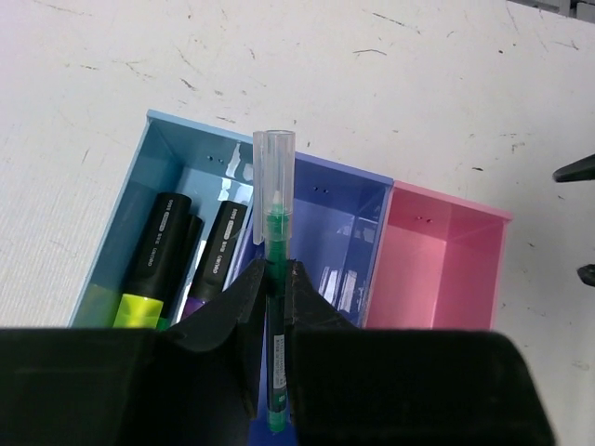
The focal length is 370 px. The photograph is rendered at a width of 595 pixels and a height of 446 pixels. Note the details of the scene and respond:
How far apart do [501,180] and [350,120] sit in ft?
0.440

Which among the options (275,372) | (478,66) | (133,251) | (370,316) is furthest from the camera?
(478,66)

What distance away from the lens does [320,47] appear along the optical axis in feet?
1.017

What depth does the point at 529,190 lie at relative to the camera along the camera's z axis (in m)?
0.299

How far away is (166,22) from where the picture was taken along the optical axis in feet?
0.997

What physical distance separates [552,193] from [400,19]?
0.654 feet

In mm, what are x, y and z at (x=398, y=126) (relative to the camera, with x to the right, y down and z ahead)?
(89, -83, 301)

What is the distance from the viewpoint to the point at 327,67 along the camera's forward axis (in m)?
0.307

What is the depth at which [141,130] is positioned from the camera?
284mm

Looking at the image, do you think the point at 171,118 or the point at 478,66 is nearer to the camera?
the point at 171,118

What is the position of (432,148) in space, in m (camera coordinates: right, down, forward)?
(0.117, -0.065, 0.300)

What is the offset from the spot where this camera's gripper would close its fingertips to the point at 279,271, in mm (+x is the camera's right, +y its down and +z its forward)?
(1, 0, -15)

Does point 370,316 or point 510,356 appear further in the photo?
point 370,316

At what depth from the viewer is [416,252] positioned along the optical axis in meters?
0.278

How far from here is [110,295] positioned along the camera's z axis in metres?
0.219

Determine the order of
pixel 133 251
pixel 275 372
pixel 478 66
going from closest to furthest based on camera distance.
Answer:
pixel 275 372 < pixel 133 251 < pixel 478 66

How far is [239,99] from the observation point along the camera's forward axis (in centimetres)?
29.5

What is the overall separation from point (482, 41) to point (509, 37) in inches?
1.09

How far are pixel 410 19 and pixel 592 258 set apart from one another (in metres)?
0.253

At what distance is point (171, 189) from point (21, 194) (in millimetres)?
112

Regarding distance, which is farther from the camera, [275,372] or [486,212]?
[486,212]

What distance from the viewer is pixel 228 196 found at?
275mm

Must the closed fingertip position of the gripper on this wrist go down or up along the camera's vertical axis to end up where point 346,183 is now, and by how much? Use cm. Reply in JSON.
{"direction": "up", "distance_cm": 4.3}

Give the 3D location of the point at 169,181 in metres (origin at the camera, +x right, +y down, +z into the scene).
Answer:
(-0.088, -0.033, 0.264)

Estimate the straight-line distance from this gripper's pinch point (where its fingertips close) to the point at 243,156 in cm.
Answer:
10.4

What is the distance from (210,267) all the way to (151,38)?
0.655ft

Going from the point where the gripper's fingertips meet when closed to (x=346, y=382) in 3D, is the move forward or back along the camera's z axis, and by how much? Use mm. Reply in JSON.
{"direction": "back", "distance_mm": 106}
